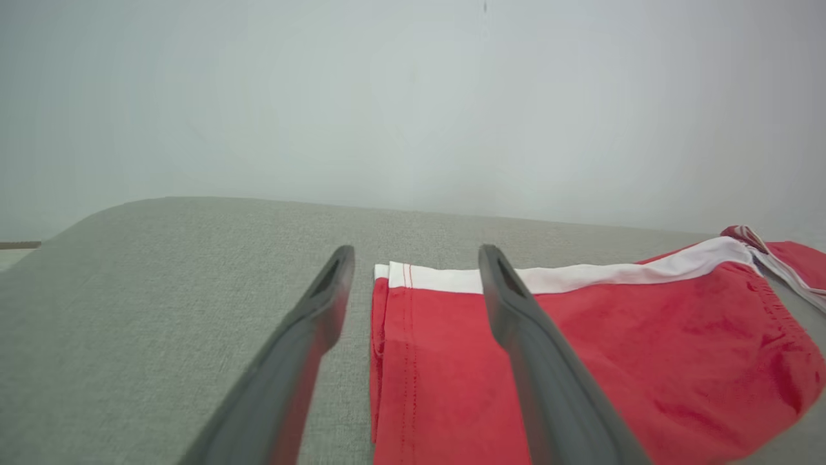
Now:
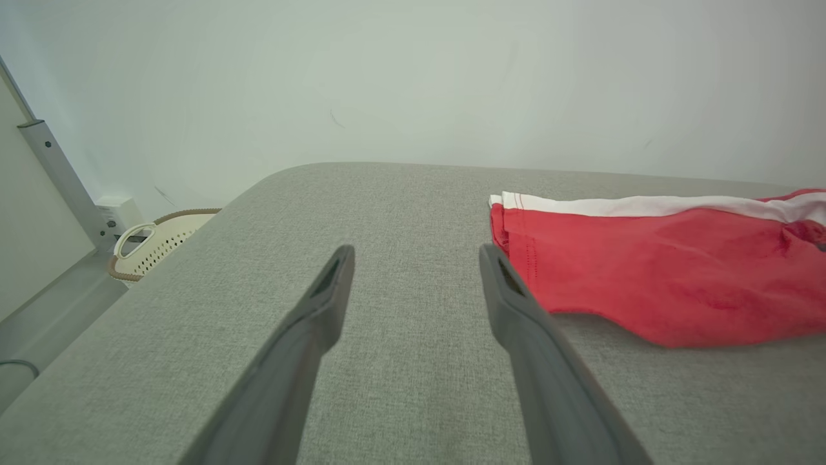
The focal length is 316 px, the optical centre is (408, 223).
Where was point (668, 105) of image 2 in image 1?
[561, 147]
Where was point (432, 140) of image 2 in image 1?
[326, 170]
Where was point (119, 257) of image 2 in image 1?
out of view
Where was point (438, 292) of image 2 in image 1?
hidden
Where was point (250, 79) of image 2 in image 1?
[86, 82]
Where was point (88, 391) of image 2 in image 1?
out of view
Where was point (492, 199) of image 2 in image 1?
[376, 270]
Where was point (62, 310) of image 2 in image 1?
out of view
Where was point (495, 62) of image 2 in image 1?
[395, 91]
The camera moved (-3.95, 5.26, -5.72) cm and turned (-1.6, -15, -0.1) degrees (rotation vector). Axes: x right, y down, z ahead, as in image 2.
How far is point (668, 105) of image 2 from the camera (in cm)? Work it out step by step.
In image 1: (561, 147)
Lens distortion: too large to triangulate
Depth: about 49.6 cm
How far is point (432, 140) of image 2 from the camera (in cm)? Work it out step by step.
In image 1: (326, 170)
Lens distortion: small
With the camera's turn undone = (326, 170) rotated by (1.6, 15, 0.1) degrees = (410, 163)
Parallax in y = 163 - 140 = 23 px
Pixels from centre = 163 - 223 = -60 px
Depth = (focal length * move down - pixels from centre * move ahead) / parallax = (316 * 5.26 - (-60) * (-5.72)) / 23 = (1662.16 - 343.2) / 23 = 1318.96 / 23 = 57.3 cm
